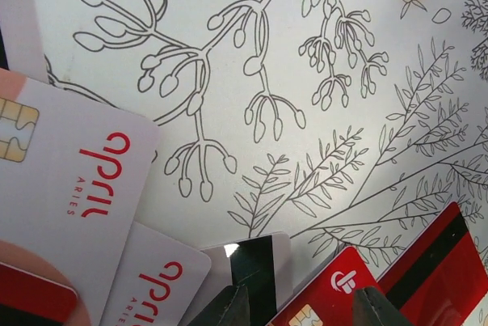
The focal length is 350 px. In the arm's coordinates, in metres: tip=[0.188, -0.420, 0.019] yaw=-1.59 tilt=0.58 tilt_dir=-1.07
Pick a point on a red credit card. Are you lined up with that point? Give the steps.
Red credit card: at (435, 284)
Spot straight below the gripper: (284, 289)
Offset right in the image ≈ 0.066 m
Offset up in the image ≈ -0.015 m
Image right, in the arm's axes = (cos(yaw), sin(yaw)) = (cos(-1.59), sin(-1.59)) = (-0.019, -1.000)
Image up, in the arm's axes = (-sin(yaw), cos(yaw)) = (1.000, -0.019)
Move = offset right × image right + offset up × image up = 0.066 × (-0.019, -1.000) + (-0.015) × (1.000, -0.019) = (-0.016, -0.066) m
Goal = tip + move = (0.188, -0.420) + (-0.016, -0.066) = (0.172, -0.486) m
Length of the move = √((-0.016)² + (-0.066)²) = 0.068 m
Lined up (within 0.02 m)? 0.068 ≥ 0.02, so no
